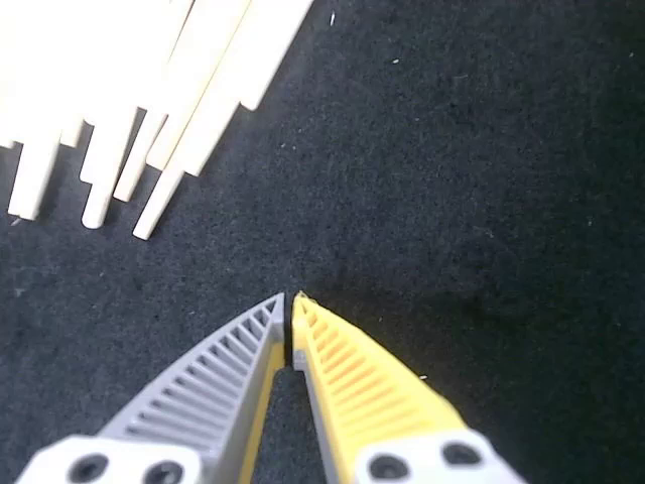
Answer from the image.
The distance between the lens and the spot at pixel [35, 342] is 14.2 centimetres.
The distance between the lens and the spot at pixel [543, 408] is 13.1 centimetres.
The distance between the lens and the spot at pixel [624, 445] is 12.9 centimetres.
The distance between the lens and the spot at pixel [563, 182] is 13.6 centimetres.
The distance between the lens and the spot at pixel [100, 111] is 14.6 centimetres.
The distance between the lens and the spot at pixel [518, 326] is 13.3 centimetres.
The range from the camera to the spot at pixel [557, 108] is 13.8 centimetres.
